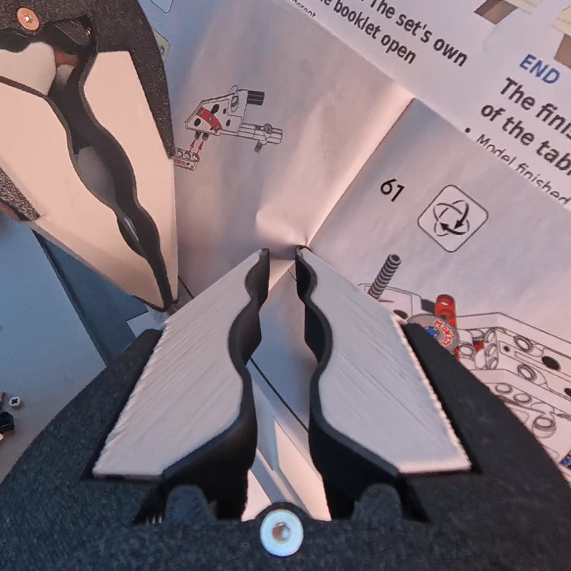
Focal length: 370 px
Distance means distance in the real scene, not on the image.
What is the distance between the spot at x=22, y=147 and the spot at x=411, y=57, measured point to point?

12.5 cm

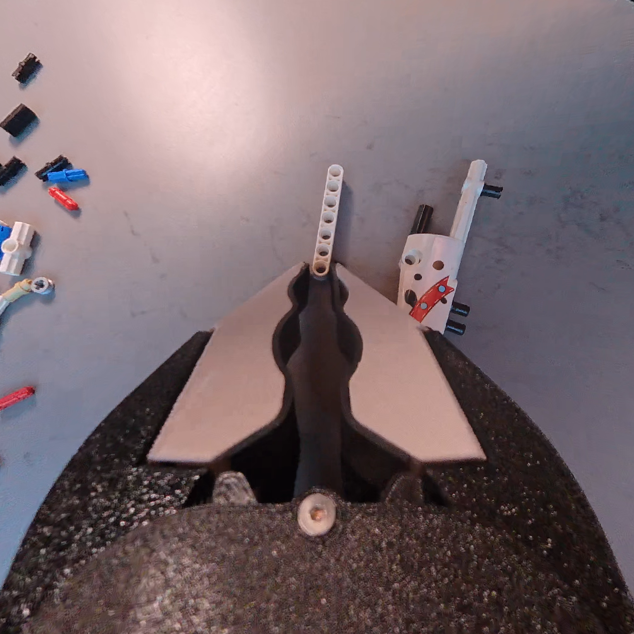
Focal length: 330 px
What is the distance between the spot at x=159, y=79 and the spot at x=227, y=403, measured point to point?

18.9 cm

